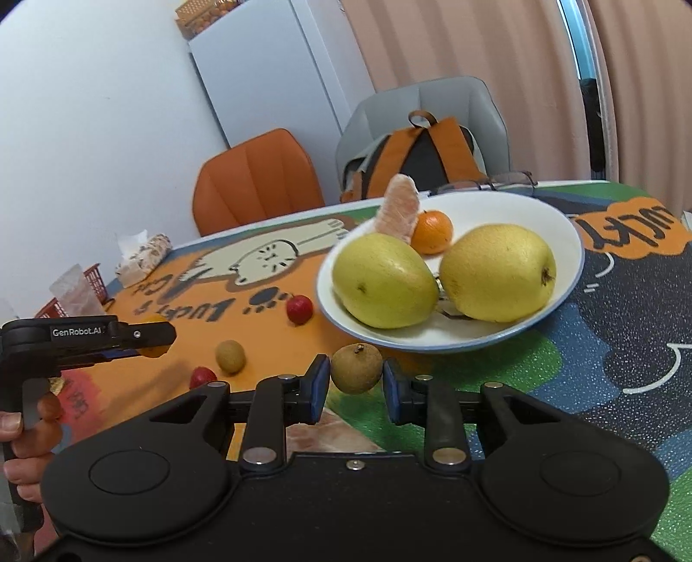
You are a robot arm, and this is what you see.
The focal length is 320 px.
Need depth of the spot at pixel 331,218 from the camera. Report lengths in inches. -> It's about 18.6 in away.
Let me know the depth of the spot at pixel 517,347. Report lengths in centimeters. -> I'd estimate 18.3 cm.
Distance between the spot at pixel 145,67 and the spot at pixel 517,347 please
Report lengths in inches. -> Approximately 52.7 in.
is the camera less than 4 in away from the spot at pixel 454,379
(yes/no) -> No
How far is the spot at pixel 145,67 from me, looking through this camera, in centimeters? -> Around 77.7 cm.
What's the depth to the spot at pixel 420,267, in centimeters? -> Depth: 19.8 cm.
